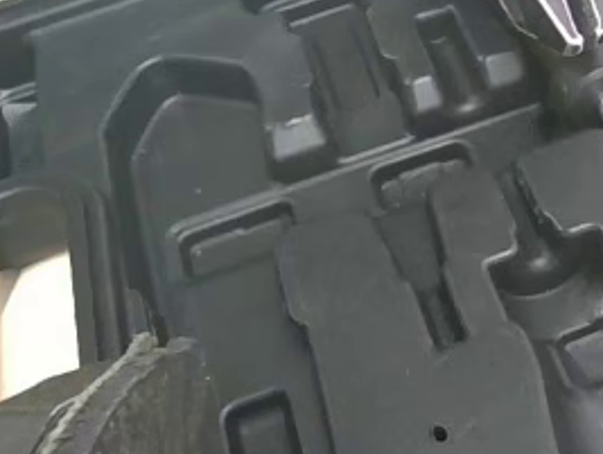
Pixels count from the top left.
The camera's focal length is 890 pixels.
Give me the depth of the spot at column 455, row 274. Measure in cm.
18.0 centimeters
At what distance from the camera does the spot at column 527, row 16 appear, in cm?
19.7 centimeters
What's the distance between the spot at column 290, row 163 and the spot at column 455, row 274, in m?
0.056 meters
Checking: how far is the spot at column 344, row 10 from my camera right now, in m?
0.250 meters
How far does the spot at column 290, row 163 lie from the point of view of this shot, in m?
0.218 meters
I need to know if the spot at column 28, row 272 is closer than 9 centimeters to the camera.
no
